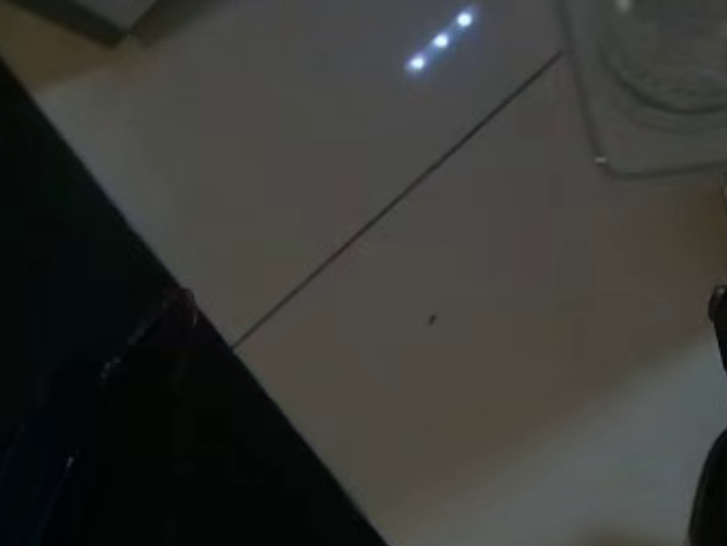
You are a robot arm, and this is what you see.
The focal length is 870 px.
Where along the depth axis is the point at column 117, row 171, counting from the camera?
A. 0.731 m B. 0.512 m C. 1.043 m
A
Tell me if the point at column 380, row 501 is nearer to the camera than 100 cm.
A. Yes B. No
A
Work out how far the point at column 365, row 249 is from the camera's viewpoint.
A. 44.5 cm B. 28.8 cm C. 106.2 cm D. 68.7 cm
D
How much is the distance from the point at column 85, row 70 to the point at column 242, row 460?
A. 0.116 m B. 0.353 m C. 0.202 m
B
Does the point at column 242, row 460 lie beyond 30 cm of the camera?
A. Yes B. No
A
